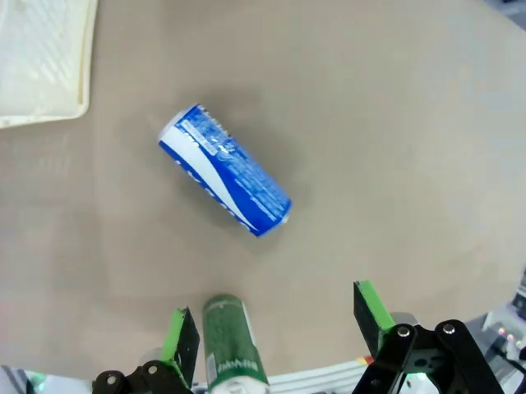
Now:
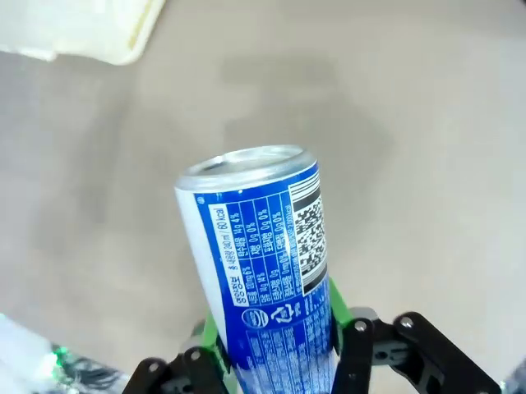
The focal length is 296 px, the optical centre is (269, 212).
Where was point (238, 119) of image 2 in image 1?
hidden
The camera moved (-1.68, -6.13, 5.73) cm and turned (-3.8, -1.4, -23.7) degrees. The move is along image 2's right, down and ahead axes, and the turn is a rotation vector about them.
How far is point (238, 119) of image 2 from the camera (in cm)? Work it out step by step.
Match in image 1: hidden, so can't triangulate
Depth ≈ 20.2 cm
